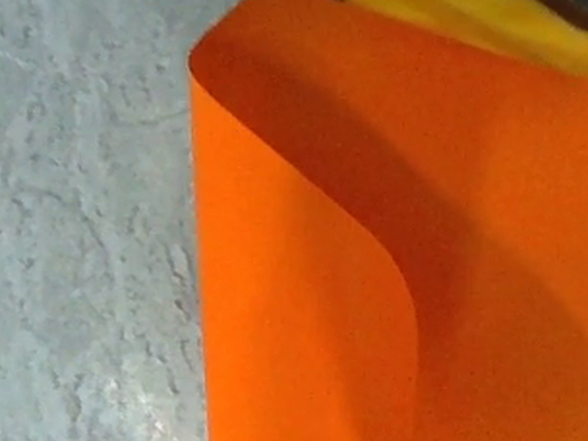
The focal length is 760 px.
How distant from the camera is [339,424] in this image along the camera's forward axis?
10.8 cm

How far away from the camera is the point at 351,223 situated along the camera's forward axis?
0.12m

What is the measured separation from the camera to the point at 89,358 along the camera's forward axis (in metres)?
0.14

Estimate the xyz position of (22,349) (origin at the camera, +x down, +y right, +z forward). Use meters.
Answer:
(0.023, -0.048, 0.142)

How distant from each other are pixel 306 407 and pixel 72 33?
8.8cm

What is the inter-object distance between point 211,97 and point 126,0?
0.04 meters

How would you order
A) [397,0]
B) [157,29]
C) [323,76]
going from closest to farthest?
[397,0], [323,76], [157,29]

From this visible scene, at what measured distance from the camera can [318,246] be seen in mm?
116

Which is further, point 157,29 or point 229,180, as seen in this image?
point 157,29

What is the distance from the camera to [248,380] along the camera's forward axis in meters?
0.12

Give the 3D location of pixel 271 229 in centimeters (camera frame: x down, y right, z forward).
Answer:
(0.1, -0.3, 11.9)

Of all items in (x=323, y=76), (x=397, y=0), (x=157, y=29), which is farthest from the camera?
(x=157, y=29)

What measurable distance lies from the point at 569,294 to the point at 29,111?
107mm

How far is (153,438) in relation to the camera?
129 mm

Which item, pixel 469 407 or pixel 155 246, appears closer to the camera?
pixel 469 407

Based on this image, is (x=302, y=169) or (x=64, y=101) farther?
(x=64, y=101)

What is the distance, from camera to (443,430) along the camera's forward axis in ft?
0.34

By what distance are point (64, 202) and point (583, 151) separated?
93 mm

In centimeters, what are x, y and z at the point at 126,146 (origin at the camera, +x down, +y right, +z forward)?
(-1.3, -3.0, 14.3)

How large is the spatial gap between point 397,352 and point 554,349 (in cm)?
2.2

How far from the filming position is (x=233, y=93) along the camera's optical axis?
12.7 cm

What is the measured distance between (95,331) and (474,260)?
0.07m

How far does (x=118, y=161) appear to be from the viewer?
0.14 metres
